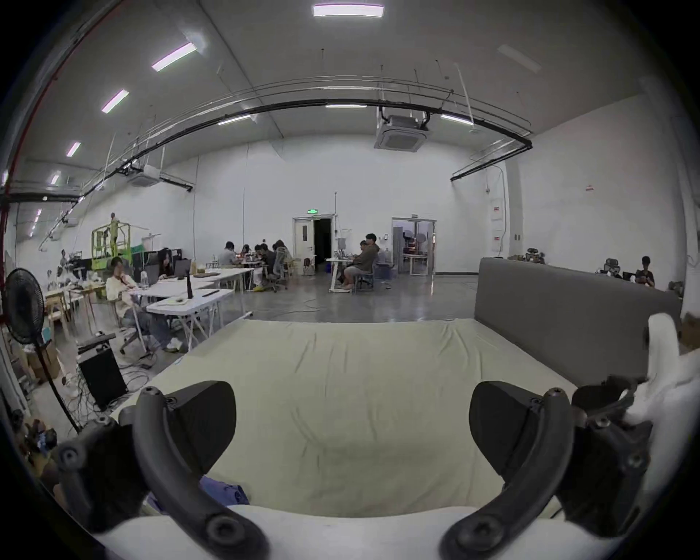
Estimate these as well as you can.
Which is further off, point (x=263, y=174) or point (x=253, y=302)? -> I'd go with point (x=263, y=174).
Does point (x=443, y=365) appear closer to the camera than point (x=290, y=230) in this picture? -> yes
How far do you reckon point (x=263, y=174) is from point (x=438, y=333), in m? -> Somewhere around 7.95 m.
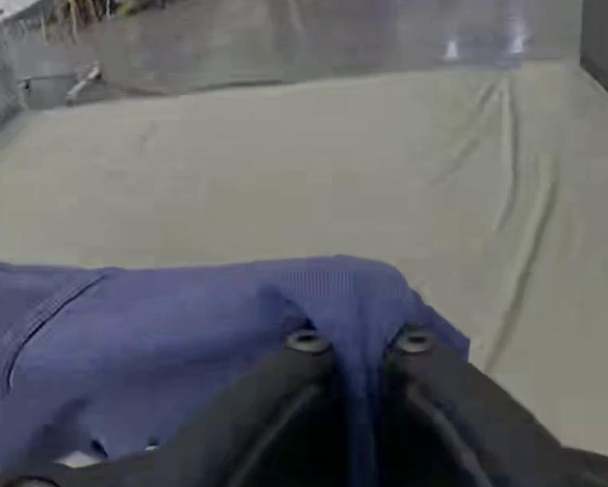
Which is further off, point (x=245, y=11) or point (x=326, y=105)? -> I'd go with point (x=245, y=11).
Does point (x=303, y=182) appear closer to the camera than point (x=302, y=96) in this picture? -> yes
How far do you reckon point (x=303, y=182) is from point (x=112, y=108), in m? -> Somewhere around 0.83 m.
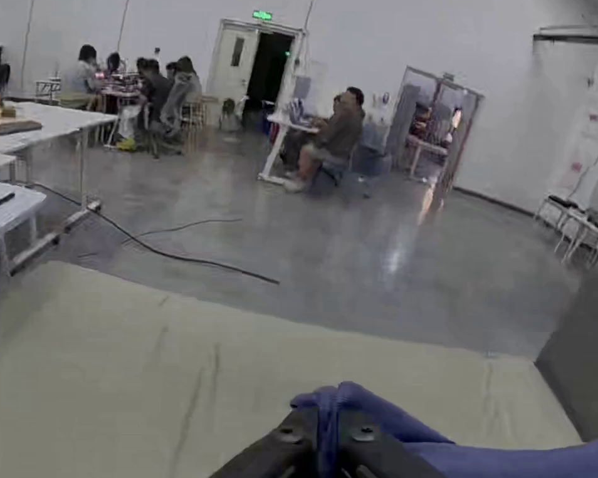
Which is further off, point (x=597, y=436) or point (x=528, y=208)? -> I'd go with point (x=528, y=208).
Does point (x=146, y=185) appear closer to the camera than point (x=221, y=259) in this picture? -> no
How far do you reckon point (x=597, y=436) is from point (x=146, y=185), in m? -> Somewhere around 3.74 m.
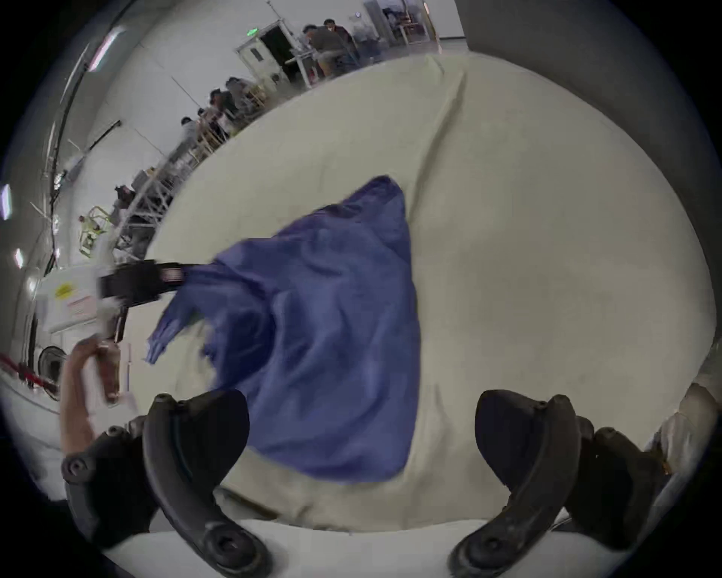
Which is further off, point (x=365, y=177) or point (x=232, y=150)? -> I'd go with point (x=232, y=150).
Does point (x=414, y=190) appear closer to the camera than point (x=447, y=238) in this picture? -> no
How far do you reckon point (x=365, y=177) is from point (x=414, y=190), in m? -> Somewhere around 0.08 m.
